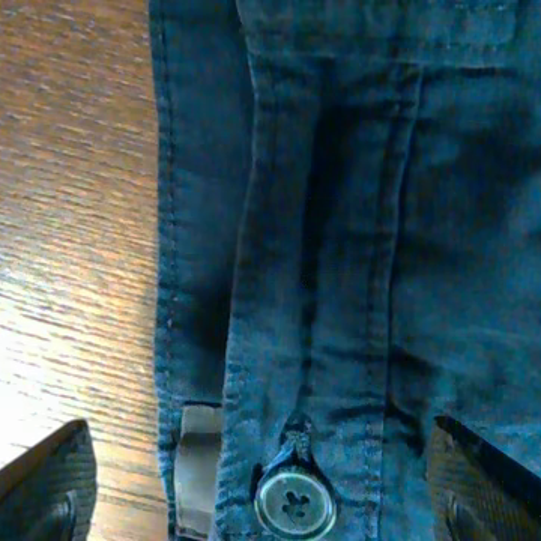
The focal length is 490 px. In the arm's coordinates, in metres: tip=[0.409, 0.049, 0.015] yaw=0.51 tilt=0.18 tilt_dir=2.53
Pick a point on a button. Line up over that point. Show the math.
Button: pixel (295, 504)
Where the gripper would land: (265, 407)
Offset right in the picture ≈ 0.007 m
Offset up in the picture ≈ -0.024 m
Picture right, in the arm's axes = (cos(yaw), sin(yaw)) = (cos(0.51), sin(0.51)) = (0.873, 0.488)
Picture up, in the arm's axes = (-sin(yaw), cos(yaw)) = (-0.488, 0.873)
Move = offset right × picture right + offset up × picture up = 0.007 × (0.873, 0.488) + (-0.024) × (-0.488, 0.873) = (0.018, -0.018) m
Goal = tip + move = (0.409, 0.049) + (0.018, -0.018) = (0.427, 0.031) m
Distance to move = √(0.018² + (-0.018)²) = 0.025 m
Lined up to begin with (within 0.02 m)? 0.025 ≥ 0.02, so no
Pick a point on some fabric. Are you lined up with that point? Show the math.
Fabric: pixel (451, 164)
Where the gripper would land: (265, 407)
Offset right in the picture ≈ 0.036 m
Offset up in the picture ≈ 0.052 m
Picture right, in the arm's axes = (cos(yaw), sin(yaw)) = (cos(0.51), sin(0.51)) = (0.873, 0.488)
Picture up, in the arm's axes = (-sin(yaw), cos(yaw)) = (-0.488, 0.873)
Move = offset right × picture right + offset up × picture up = 0.036 × (0.873, 0.488) + 0.052 × (-0.488, 0.873) = (0.006, 0.063) m
Goal = tip + move = (0.409, 0.049) + (0.006, 0.063) = (0.415, 0.112) m
Distance to move = √(0.006² + 0.063²) = 0.063 m
Lined up (within 0.02 m)? 0.063 ≥ 0.02, so no
